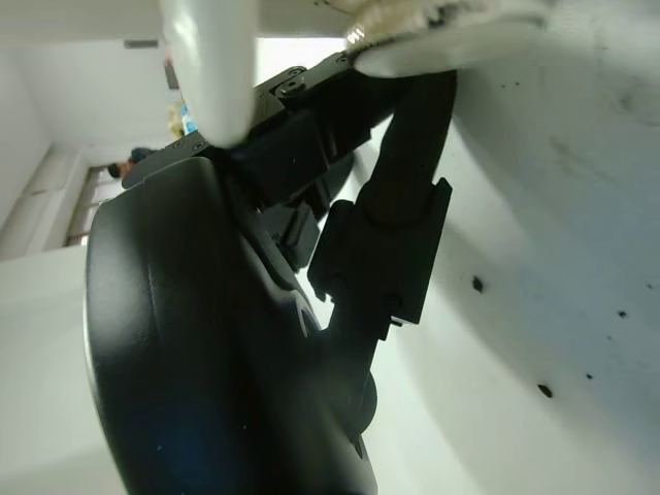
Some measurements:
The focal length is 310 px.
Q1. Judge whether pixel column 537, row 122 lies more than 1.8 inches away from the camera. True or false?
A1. true

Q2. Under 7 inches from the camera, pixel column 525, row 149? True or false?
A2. true

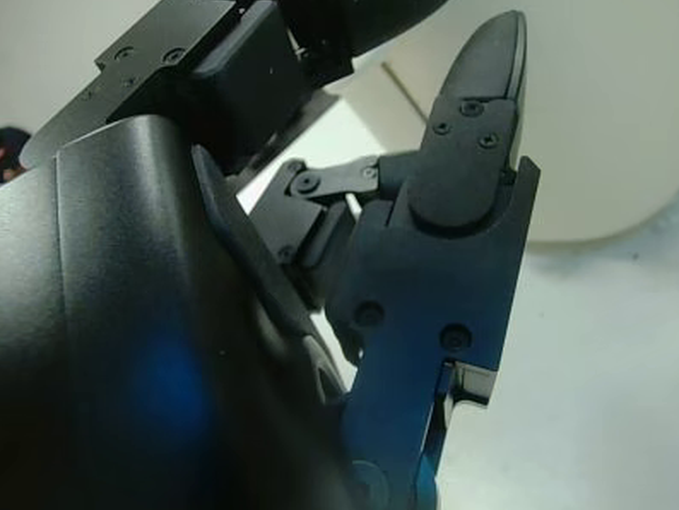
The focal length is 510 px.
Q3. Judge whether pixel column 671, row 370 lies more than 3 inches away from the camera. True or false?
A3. true

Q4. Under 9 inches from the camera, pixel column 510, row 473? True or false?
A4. true

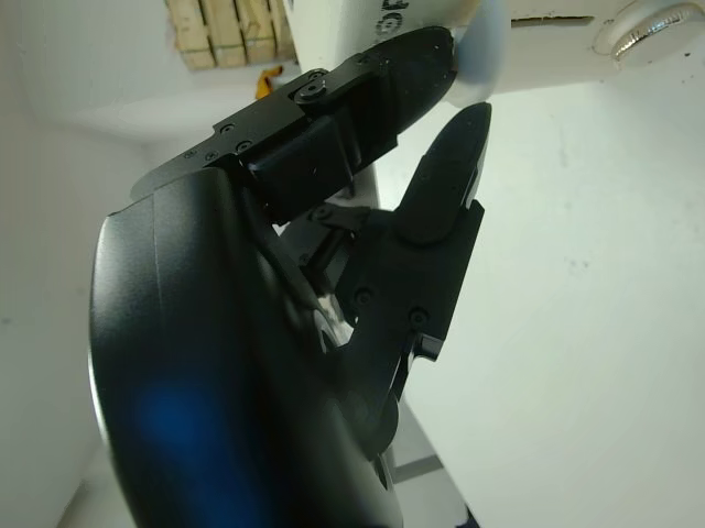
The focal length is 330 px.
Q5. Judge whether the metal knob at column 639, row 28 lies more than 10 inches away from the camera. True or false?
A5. false

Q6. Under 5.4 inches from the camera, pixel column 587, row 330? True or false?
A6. false

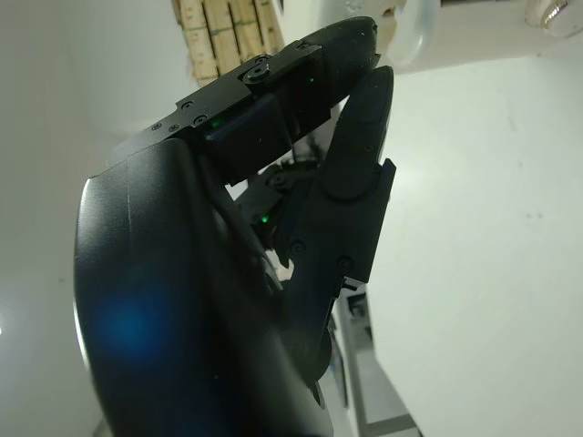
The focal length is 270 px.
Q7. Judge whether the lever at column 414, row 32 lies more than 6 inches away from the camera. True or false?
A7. false

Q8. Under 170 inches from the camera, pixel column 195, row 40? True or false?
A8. true

